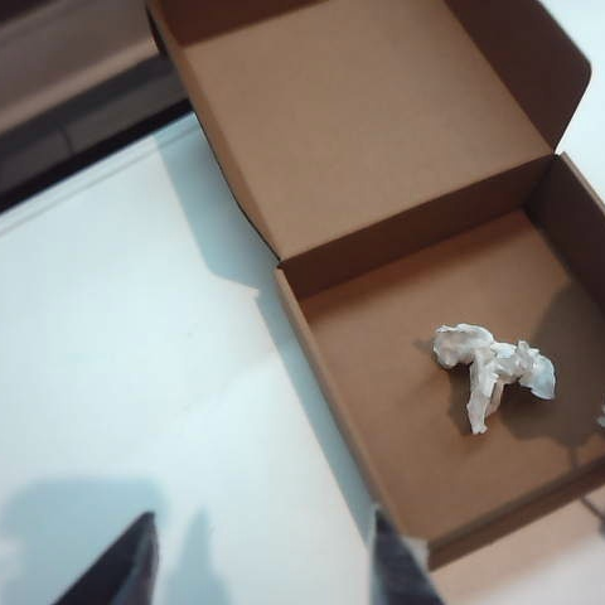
Relative to the gripper, the box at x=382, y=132 is on the right.
Looking down the gripper's axis, the fingertips are behind the box by 32.0 cm.
